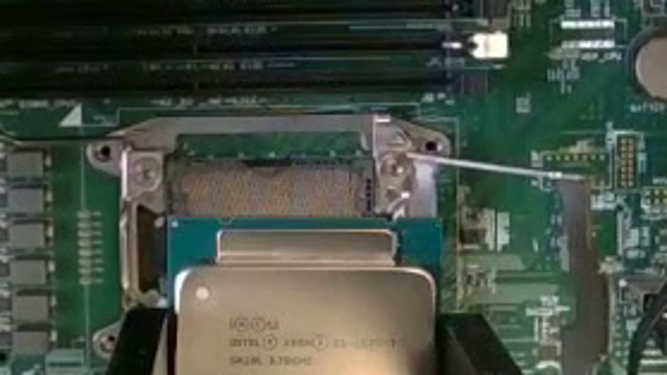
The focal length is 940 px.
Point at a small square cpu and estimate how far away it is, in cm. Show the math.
Pixel: (307, 316)
Edges: (175, 371), (433, 371)
Size in the image = 433 - 175 = 258 px
Physical size ≈ 3.9 cm
Depth = focal length * physical size / size in the image = 940 * 3.9 / 258 = 14.2 cm
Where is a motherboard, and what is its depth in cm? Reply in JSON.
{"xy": [20, 137], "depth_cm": 27.1}
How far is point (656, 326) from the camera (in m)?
0.27
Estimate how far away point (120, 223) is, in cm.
26.6
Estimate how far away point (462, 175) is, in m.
0.27
